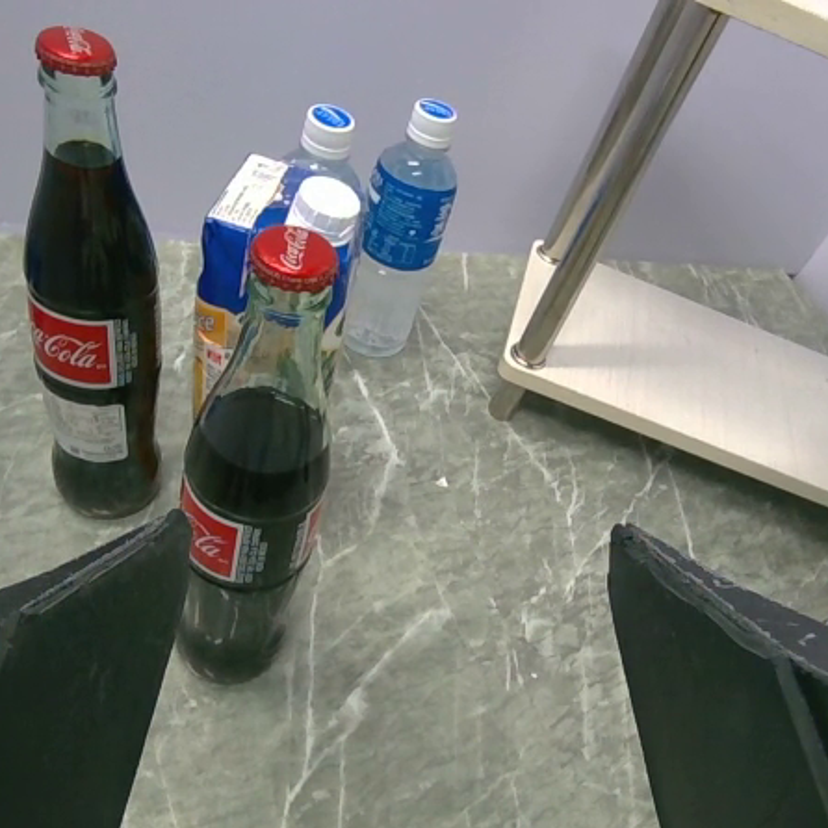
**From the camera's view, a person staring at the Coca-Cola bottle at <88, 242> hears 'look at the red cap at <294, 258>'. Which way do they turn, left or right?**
right

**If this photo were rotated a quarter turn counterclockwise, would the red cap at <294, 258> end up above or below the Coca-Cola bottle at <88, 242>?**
above

